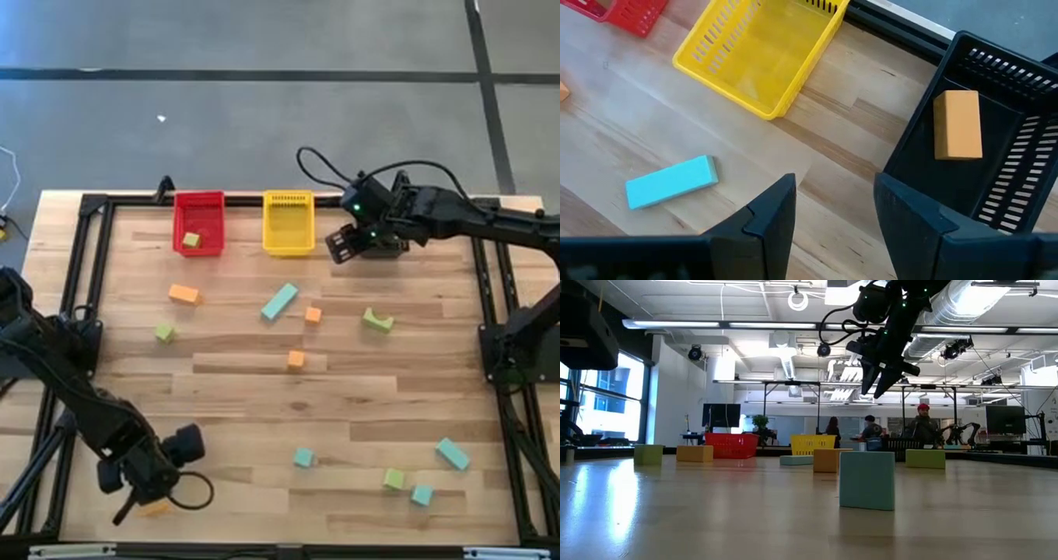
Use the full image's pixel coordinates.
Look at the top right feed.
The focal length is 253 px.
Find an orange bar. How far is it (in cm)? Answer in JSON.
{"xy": [957, 125], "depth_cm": 22.0}
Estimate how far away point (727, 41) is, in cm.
27.0
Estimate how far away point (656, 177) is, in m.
0.253
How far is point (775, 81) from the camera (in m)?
0.274
